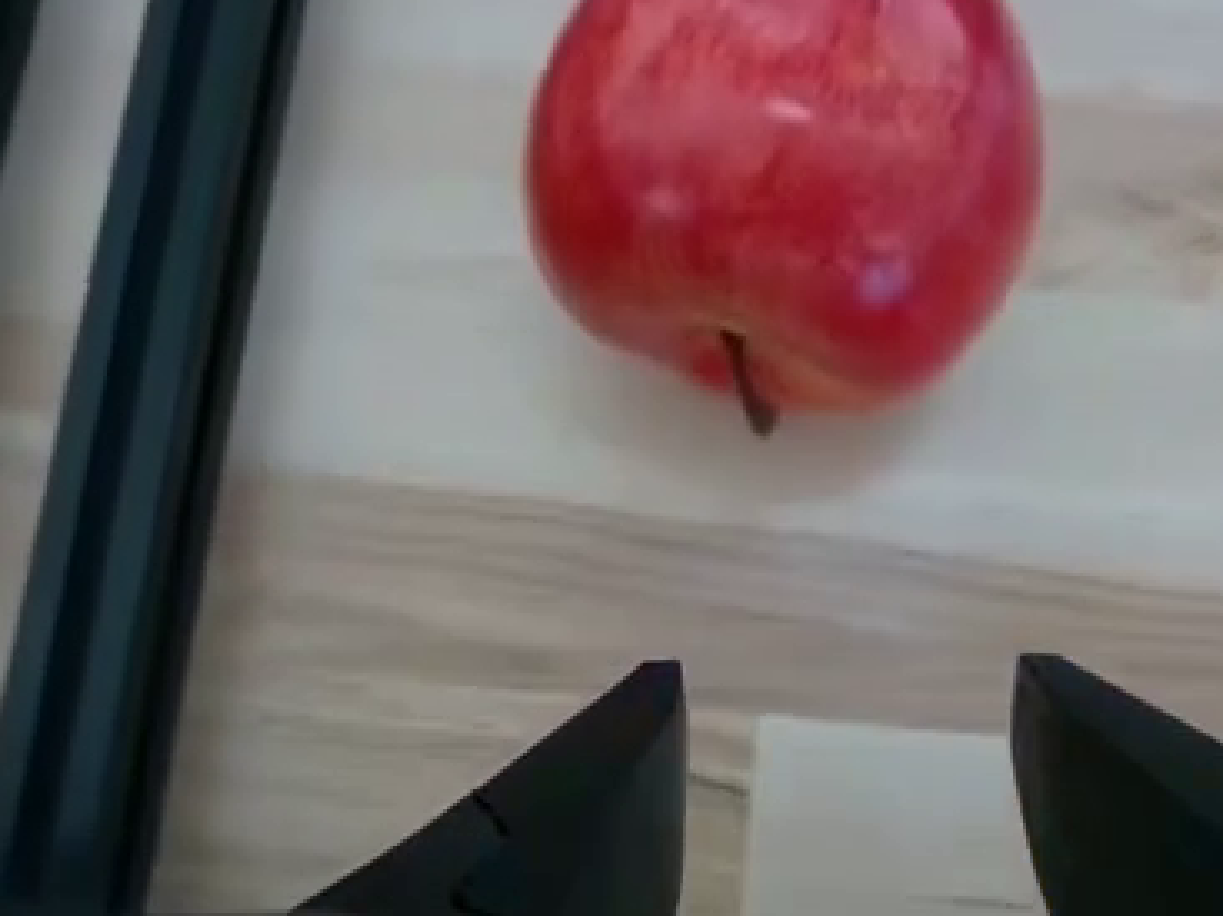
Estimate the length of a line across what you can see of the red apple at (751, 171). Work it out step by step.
Physical size ≈ 7.7 cm
Edges: (528, 171), (1038, 171)
Apparent size = 1038 - 528 = 510 px
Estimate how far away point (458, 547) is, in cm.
20.5
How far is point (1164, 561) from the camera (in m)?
0.206
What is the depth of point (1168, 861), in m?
0.074
